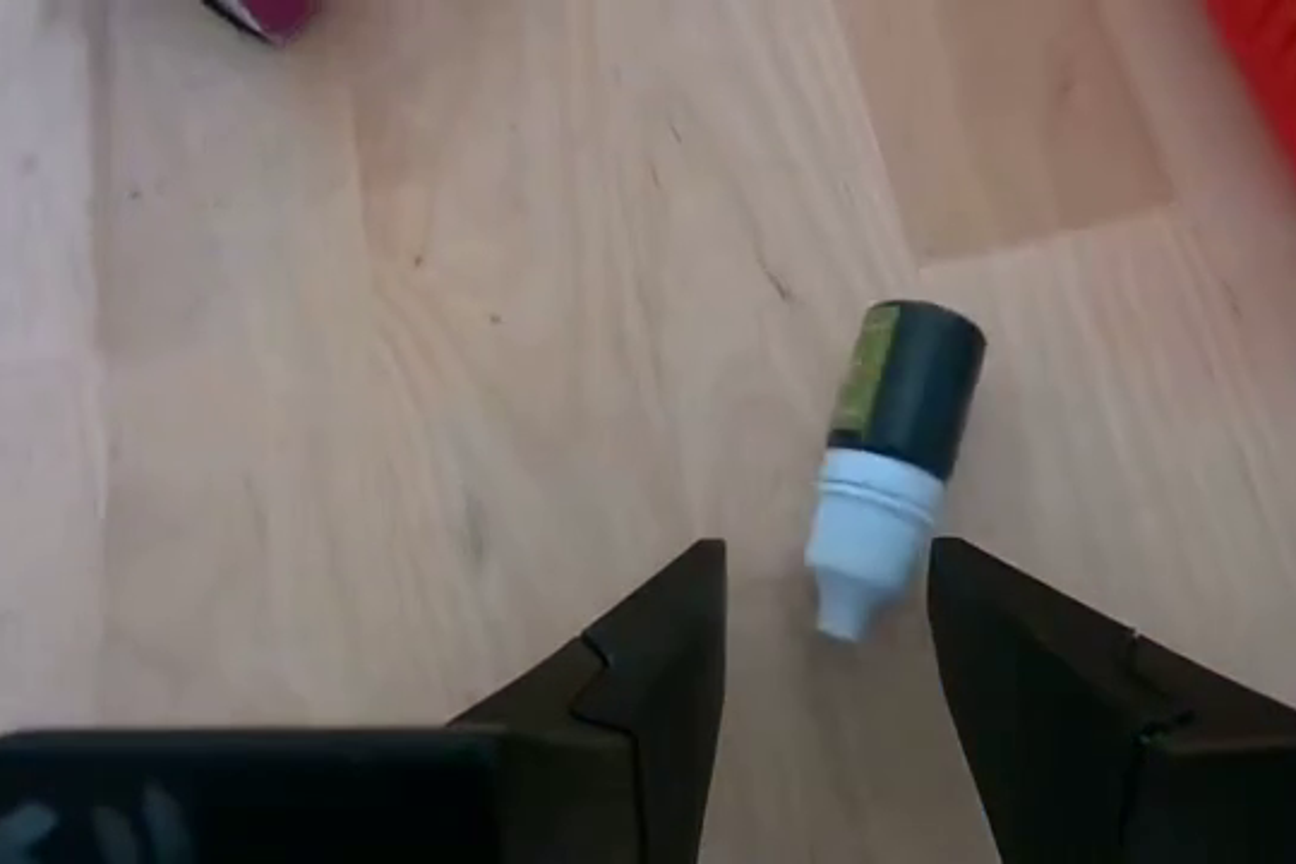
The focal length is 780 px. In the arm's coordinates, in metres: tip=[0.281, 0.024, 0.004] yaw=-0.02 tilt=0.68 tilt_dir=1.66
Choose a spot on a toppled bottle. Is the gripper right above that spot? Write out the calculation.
Toppled bottle: at (894, 457)
Where the gripper would land: (824, 567)
Error right in the picture: about 0.010 m
Error up in the picture: about 0.013 m
Picture right, in the arm's axes = (cos(yaw), sin(yaw)) = (cos(-0.02), sin(-0.02)) = (1.000, -0.020)
Picture up, in the arm's axes = (-sin(yaw), cos(yaw)) = (0.020, 1.000)
Move = error right * picture right + error up * picture up = 0.010 * (1.000, -0.020) + 0.013 * (0.020, 1.000) = (0.010, 0.013) m
Goal = tip + move = (0.281, 0.024) + (0.010, 0.013) = (0.291, 0.037) m
Distance to move = sqrt(0.010^2 + 0.013^2) = 0.016 m
Lined up (within 0.02 m)? 0.016 < 0.02, so yes
